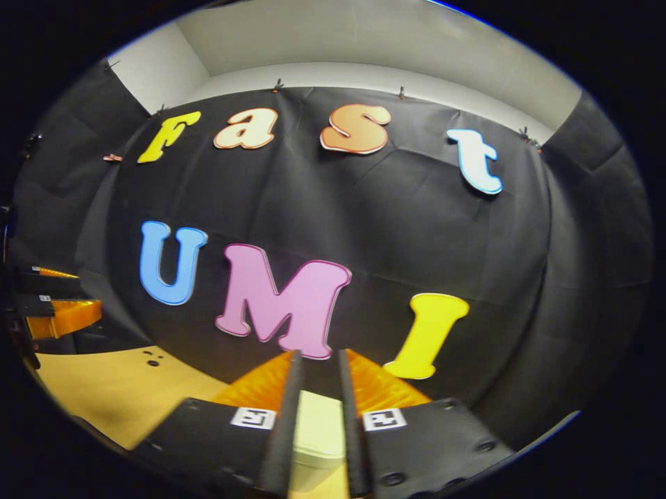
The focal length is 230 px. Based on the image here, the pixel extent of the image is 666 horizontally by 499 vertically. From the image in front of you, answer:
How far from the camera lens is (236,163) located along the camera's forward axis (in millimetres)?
603

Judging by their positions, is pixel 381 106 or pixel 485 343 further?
pixel 381 106

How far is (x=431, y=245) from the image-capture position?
1.666 ft

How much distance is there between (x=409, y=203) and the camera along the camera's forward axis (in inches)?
20.80

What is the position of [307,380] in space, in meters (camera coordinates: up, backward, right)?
(-0.431, -0.535, -0.070)

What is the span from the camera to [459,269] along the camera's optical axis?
19.38 inches

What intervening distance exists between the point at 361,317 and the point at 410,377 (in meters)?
0.260

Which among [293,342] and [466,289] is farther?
[293,342]

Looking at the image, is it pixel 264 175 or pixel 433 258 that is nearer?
pixel 433 258

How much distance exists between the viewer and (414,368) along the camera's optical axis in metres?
0.492

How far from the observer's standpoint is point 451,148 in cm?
54.0

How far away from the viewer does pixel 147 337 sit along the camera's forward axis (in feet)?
2.146

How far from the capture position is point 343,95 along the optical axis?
0.611m

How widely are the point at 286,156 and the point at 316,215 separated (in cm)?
23.7

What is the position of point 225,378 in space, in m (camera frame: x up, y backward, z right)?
(-0.531, -0.604, -0.385)

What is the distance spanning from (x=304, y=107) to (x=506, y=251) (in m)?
0.828

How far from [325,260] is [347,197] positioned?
191 mm

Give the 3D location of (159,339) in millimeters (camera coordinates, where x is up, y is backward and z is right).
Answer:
(-419, -634, -721)

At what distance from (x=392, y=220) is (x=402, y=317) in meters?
0.269

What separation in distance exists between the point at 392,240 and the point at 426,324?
9.96 inches

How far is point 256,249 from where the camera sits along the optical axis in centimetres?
56.4
